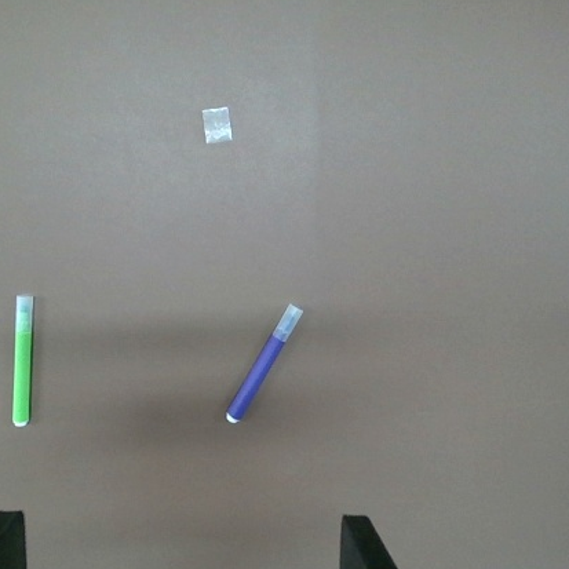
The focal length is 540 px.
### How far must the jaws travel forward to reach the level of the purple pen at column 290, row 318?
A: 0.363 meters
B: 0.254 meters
A

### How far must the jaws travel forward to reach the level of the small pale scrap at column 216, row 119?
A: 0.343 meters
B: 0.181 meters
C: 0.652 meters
A

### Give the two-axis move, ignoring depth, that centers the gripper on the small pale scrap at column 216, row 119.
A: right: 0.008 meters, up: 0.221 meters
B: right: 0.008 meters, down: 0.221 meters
A

